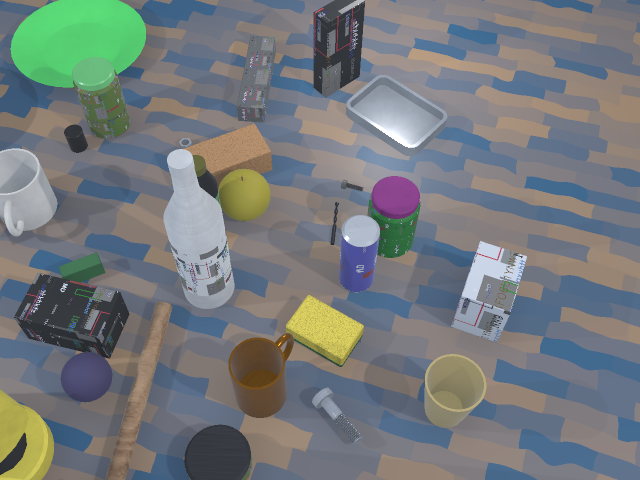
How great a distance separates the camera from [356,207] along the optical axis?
47.68 inches

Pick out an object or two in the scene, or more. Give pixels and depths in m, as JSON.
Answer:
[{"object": "bottle", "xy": [197, 236], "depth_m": 0.950}, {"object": "mug", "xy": [26, 201], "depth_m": 1.127}]

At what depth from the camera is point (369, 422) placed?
1.015m

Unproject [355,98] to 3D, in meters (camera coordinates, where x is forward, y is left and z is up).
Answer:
(1.315, -0.062, 0.248)

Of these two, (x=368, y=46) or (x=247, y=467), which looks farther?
(x=368, y=46)

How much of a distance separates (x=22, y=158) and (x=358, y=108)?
564 millimetres

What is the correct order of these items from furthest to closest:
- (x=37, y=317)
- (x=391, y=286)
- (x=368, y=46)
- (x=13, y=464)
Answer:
(x=368, y=46) > (x=391, y=286) > (x=37, y=317) > (x=13, y=464)

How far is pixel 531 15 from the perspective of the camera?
1.470 meters

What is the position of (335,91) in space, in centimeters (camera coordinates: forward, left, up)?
(135.0, -2.8, 26.7)

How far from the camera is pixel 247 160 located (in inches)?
47.32

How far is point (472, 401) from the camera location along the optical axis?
0.982 metres

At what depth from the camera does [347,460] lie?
3.235 ft

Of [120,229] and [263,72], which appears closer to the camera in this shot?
[120,229]

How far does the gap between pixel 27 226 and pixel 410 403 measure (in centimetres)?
64.7

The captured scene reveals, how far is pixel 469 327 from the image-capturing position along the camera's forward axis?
3.530 ft

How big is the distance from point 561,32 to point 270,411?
934mm

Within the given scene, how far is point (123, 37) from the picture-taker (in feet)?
4.639

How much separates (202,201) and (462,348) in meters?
0.430
